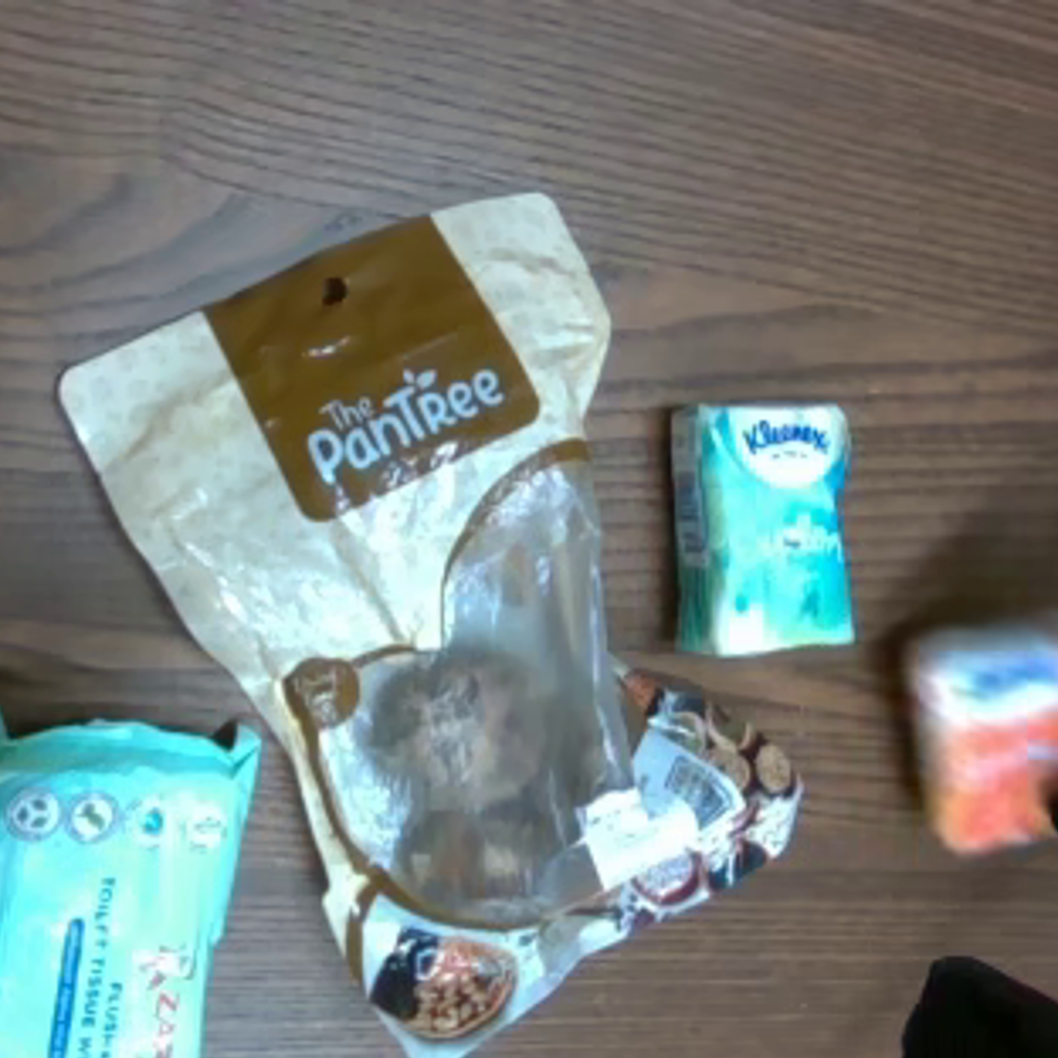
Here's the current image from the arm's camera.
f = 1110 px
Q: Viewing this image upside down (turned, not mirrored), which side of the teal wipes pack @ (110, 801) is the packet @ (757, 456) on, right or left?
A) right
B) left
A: B)
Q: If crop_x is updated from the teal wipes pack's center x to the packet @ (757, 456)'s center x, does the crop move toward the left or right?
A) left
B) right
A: B)
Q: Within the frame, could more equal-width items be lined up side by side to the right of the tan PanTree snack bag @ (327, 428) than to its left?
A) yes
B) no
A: A)
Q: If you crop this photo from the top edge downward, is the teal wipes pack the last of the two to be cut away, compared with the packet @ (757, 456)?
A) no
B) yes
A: B)
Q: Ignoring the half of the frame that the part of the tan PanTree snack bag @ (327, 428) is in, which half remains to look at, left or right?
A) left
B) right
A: B)
